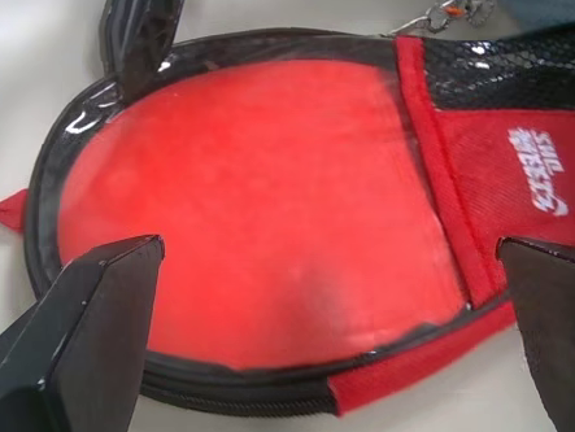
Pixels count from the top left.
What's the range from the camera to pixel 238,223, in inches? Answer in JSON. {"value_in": 7.1}
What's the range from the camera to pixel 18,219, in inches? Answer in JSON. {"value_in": 7.6}
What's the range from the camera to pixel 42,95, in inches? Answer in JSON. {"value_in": 9.4}
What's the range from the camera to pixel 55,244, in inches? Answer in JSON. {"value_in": 7.0}
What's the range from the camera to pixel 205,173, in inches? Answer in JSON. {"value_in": 7.5}
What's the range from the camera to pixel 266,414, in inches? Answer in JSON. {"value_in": 5.9}
